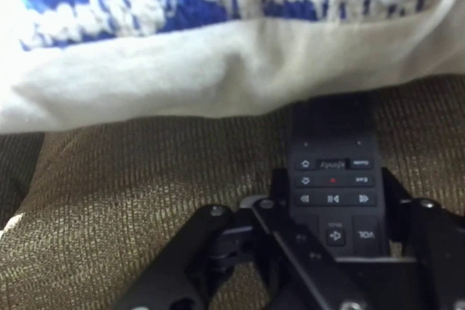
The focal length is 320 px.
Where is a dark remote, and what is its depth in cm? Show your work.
Pixel: (334, 209)
Opposite edges: (290, 181), (381, 174)
Span in the image = √((381 - 290)² + (181 - 174)²) = 91 px
Actual span ≈ 4.1 cm
Depth = focal length × actual span / span in the image = 320 × 4.1 / 91 = 14.4 cm
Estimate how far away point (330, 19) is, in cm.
9.2
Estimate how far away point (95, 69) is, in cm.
8.9
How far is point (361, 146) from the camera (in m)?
0.150
